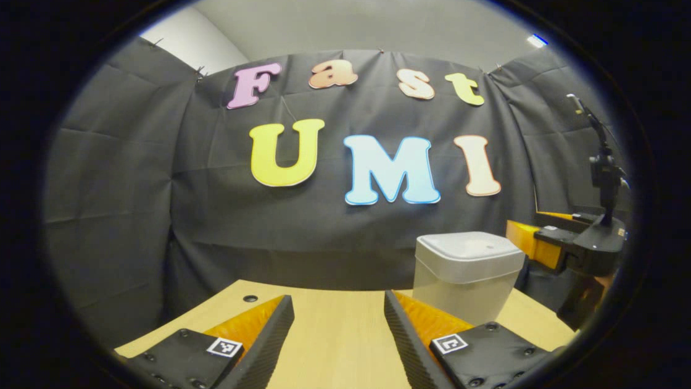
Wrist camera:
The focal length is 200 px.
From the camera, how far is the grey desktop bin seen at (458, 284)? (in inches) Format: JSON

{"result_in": 11.0}

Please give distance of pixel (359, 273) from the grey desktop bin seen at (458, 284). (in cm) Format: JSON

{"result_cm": 53.0}

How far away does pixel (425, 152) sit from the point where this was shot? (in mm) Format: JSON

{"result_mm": 784}

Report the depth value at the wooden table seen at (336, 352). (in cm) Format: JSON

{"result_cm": 35.4}

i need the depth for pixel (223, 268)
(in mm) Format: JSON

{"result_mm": 781}

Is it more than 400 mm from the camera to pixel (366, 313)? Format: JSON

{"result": true}

